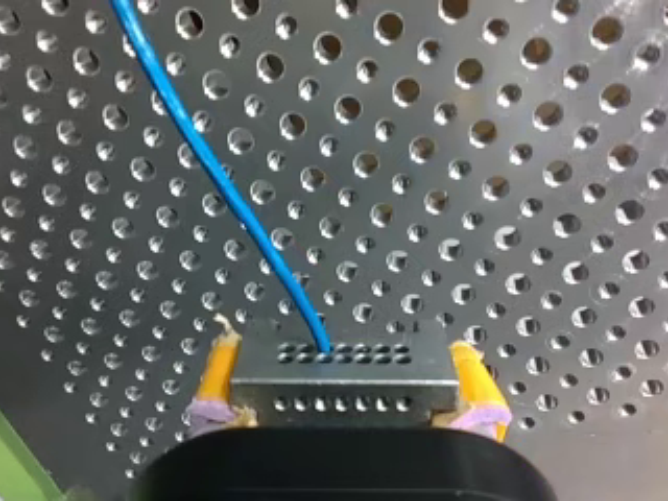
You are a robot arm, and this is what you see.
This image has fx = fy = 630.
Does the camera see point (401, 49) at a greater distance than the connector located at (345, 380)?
yes
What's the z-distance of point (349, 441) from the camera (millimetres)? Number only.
88
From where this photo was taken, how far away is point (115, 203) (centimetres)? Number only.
24.2
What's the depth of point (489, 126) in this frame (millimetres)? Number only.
208
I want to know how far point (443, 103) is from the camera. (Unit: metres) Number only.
0.204
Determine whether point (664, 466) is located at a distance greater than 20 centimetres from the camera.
yes
